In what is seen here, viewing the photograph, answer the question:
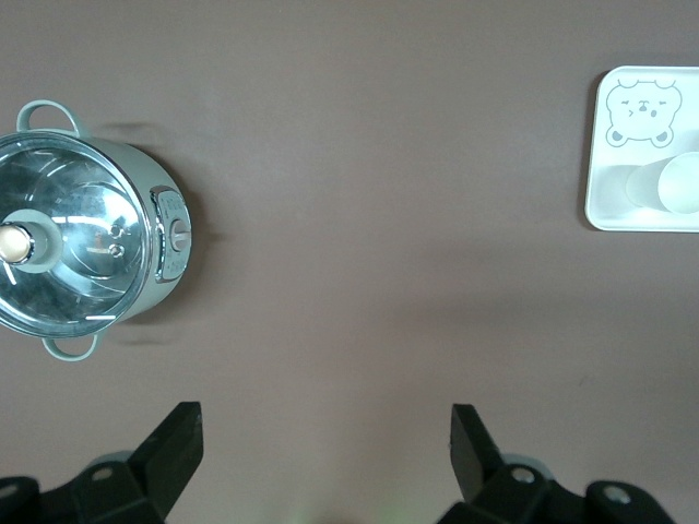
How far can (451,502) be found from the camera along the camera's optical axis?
680 mm

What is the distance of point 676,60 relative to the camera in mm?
571

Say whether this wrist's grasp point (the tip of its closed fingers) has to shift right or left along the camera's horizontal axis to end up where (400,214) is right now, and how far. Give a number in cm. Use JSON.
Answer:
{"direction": "right", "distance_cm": 7.8}

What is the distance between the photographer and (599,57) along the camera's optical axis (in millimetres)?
571

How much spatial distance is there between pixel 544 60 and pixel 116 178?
0.57 meters

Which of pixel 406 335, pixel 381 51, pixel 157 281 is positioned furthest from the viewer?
pixel 406 335

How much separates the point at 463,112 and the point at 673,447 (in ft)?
2.00

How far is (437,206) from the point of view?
60.6 centimetres

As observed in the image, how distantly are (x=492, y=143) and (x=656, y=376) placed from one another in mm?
437

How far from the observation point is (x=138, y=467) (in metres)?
0.11

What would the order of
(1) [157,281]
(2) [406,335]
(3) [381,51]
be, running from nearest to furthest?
(1) [157,281] → (3) [381,51] → (2) [406,335]

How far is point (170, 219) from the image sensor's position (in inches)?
20.45

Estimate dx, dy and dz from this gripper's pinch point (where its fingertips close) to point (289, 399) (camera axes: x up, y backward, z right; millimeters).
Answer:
(-143, -491, -87)

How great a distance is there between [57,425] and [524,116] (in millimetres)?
850

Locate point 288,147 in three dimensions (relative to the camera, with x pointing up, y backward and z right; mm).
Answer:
(168, -596, -90)

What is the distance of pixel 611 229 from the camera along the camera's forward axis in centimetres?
59.9

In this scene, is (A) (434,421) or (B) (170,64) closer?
(B) (170,64)

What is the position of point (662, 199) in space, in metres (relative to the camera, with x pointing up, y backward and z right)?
(0.085, -0.528, 0.389)

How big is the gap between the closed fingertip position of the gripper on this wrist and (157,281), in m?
0.43

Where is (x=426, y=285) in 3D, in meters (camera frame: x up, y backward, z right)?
(-0.028, -0.624, 0.108)

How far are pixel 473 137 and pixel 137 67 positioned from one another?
1.565 ft

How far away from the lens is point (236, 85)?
0.58 meters

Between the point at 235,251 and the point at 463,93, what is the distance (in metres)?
0.39

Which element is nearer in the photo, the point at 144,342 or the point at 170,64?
the point at 170,64

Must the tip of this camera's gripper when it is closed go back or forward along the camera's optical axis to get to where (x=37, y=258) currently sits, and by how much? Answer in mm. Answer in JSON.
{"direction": "forward", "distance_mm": 280}

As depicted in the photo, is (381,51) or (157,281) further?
(381,51)

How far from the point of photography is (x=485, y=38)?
0.57 m
